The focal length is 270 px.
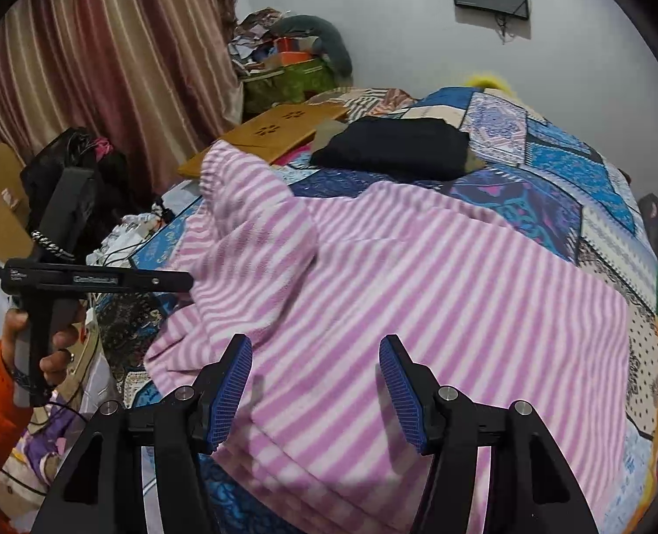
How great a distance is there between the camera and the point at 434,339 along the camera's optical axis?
0.472 ft

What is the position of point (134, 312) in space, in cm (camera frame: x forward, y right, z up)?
(24.3, -21.7, -5.0)

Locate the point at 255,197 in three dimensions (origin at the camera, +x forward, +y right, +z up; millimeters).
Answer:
(203, -57, 55)

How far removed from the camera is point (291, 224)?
7.89 inches

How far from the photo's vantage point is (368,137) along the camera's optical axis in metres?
0.420

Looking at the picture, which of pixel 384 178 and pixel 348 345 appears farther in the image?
pixel 384 178

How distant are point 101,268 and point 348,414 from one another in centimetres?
18.1

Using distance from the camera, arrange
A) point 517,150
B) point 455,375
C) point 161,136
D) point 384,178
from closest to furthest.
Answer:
1. point 455,375
2. point 384,178
3. point 517,150
4. point 161,136

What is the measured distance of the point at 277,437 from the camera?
0.343 ft

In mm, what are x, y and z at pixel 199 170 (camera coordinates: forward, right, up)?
(651, -354, 272)

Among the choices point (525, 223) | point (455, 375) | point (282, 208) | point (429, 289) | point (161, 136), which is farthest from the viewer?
point (161, 136)

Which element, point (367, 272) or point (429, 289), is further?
point (367, 272)

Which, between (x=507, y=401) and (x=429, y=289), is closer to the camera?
(x=507, y=401)

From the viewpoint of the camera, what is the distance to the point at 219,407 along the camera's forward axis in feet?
0.234

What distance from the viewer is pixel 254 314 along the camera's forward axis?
17.4 centimetres

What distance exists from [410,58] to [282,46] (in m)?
0.770

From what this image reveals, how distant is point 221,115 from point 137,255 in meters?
1.530

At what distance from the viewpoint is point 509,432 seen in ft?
0.180

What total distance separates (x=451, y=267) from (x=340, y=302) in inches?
3.29

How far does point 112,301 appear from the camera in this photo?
256 mm

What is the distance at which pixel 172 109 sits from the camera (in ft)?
3.884

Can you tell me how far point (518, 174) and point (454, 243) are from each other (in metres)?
0.236

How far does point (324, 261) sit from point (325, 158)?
275 millimetres
